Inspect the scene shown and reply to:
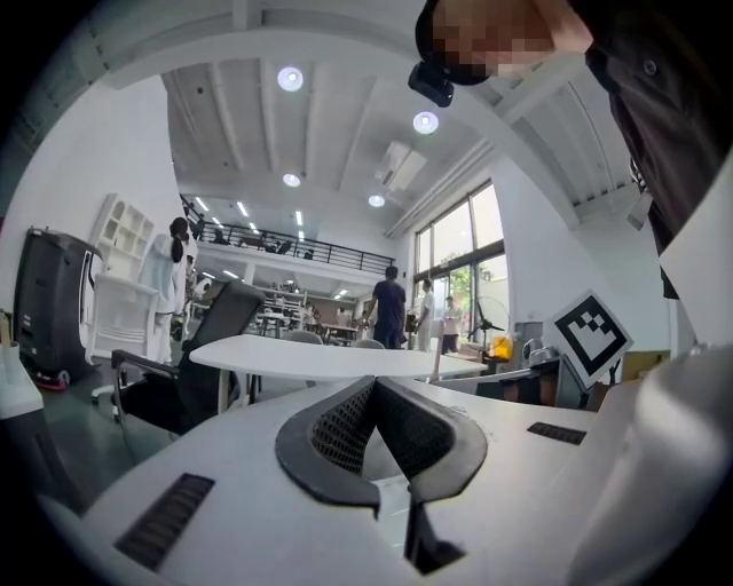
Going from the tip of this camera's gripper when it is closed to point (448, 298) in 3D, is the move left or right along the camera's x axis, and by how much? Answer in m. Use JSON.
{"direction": "right", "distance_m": 2.009}

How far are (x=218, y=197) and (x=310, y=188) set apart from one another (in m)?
3.69

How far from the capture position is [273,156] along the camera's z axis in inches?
177.21

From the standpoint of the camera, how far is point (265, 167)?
506.3 cm

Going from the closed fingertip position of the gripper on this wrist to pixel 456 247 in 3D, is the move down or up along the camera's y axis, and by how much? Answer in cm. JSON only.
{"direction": "up", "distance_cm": 122.2}

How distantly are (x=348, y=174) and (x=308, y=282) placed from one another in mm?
4197

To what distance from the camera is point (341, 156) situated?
15.315 ft

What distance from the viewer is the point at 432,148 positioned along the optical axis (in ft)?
11.99

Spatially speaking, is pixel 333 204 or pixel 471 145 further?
pixel 333 204

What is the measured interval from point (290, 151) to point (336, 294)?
18.091 feet

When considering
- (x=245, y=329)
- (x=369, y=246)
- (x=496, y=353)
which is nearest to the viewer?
(x=245, y=329)

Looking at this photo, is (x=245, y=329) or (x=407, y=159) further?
(x=407, y=159)

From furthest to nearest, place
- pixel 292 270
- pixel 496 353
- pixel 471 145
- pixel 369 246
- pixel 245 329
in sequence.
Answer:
1. pixel 369 246
2. pixel 292 270
3. pixel 471 145
4. pixel 496 353
5. pixel 245 329

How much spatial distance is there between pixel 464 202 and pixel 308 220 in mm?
5506

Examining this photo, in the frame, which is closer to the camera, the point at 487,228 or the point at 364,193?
the point at 487,228

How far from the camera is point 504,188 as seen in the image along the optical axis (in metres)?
2.55

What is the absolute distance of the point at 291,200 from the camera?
227.53 inches

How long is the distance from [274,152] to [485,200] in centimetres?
646.4

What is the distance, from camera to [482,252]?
3303 mm

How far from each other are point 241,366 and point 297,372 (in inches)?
5.86

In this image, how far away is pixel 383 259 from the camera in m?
6.70

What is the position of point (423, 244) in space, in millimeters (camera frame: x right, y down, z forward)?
(1932, -1677, 5776)

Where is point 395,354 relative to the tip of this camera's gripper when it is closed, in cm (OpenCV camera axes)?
(15.6, 31.5, 87.1)

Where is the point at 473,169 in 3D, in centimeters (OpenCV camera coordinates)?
(254.3, -295.3, 326.7)

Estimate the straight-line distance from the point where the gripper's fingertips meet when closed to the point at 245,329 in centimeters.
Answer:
96.6

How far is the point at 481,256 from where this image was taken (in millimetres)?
3333

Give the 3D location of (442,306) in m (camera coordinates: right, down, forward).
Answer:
(1.981, 0.373, 4.365)
